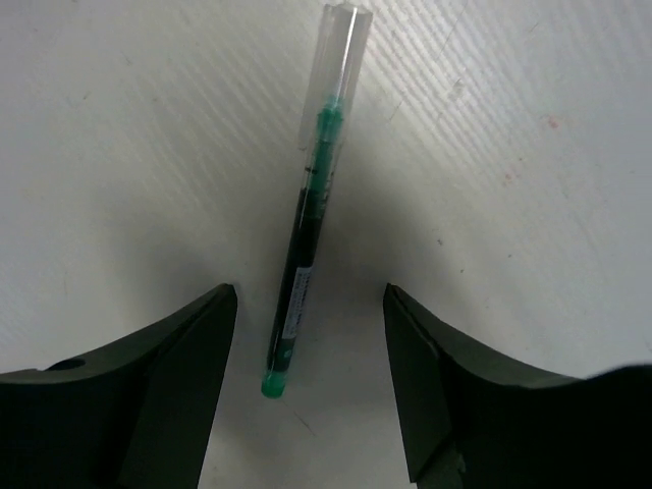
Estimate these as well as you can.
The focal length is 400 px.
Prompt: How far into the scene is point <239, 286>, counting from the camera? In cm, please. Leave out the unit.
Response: 15.3

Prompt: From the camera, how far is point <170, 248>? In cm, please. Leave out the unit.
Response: 15.0

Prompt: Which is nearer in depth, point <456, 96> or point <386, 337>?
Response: point <456, 96>

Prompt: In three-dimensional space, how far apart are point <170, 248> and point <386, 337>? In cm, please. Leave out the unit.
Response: 8.9

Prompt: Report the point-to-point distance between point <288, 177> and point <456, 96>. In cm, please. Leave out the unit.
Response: 6.1

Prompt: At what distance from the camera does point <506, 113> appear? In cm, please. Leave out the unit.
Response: 12.7

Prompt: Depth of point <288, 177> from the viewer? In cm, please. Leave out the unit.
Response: 13.9

